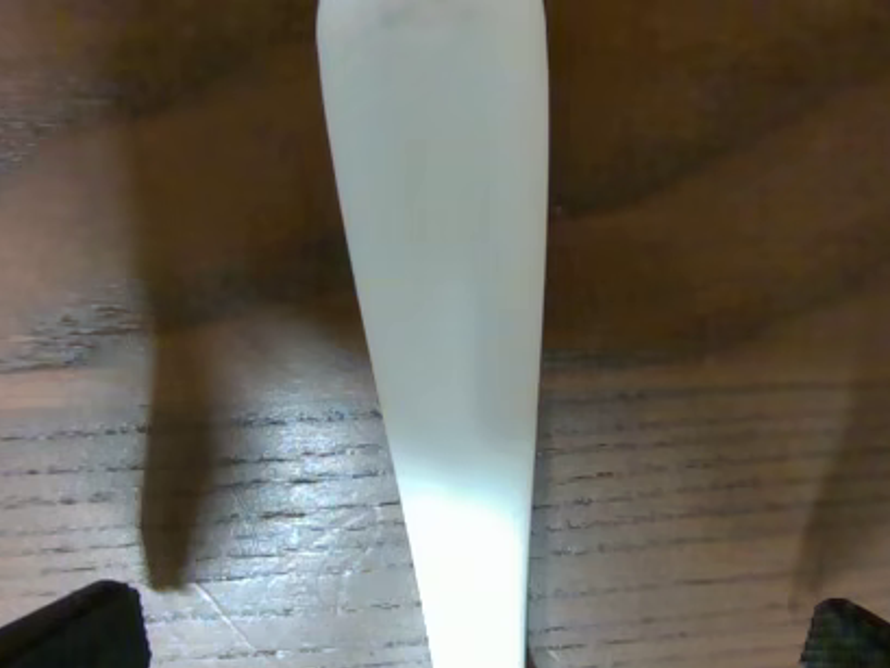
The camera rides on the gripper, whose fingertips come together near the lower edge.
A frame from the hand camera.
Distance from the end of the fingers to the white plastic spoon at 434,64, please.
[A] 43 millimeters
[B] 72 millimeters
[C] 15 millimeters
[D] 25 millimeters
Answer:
[B] 72 millimeters
